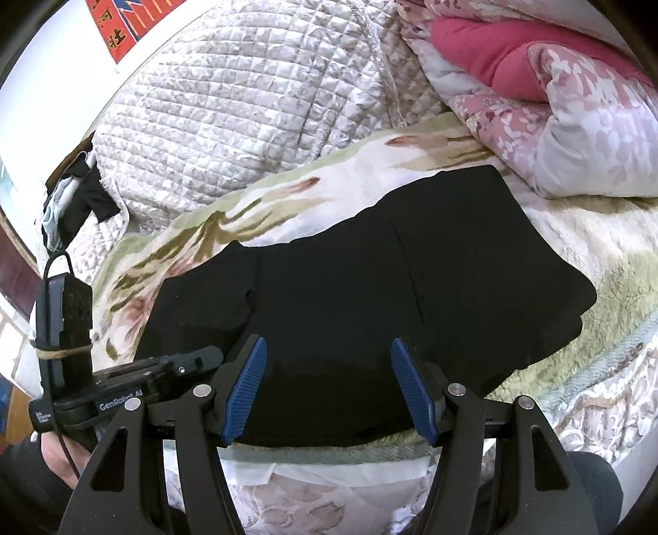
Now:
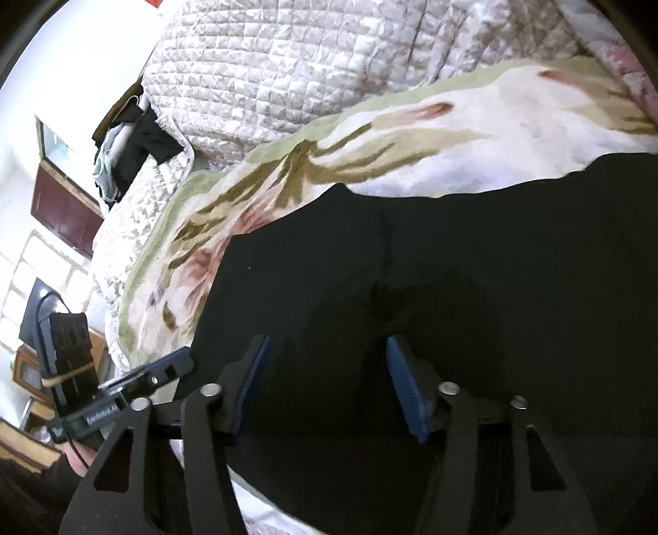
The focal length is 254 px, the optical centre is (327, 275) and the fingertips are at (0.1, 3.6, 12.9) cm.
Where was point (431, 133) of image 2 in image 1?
[296, 203]
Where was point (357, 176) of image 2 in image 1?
[248, 236]
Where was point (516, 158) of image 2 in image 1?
[349, 211]
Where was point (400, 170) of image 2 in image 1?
[273, 229]
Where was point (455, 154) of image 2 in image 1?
[307, 215]
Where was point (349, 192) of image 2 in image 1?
[241, 246]
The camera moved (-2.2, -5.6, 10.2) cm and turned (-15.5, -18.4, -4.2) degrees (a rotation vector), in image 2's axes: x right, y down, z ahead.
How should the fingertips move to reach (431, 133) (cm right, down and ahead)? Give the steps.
Match in image 1: (296, 203)
Lens distortion: too large to triangulate
Depth ≈ 18.2 cm
Right of the camera ≈ 9.1 cm
Down from the camera ≈ -12.3 cm
From the fingertips = (right, down, depth) - fingertips = (9.1, -12.3, 18.2) - (0.1, 3.6, 12.9) = (9.0, -15.9, 5.3) cm
Would the fingertips close on that exact spot? no
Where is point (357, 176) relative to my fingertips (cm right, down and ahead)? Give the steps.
Match in image 1: (248, 236)
Lens distortion: too large to triangulate
Depth ≈ 22.1 cm
Right of the camera ≈ 2.8 cm
Down from the camera ≈ -9.2 cm
From the fingertips = (right, down, depth) - fingertips = (2.8, -9.2, 22.1) - (0.1, 3.6, 12.9) = (2.7, -12.8, 9.2) cm
Would the fingertips close on that exact spot? no
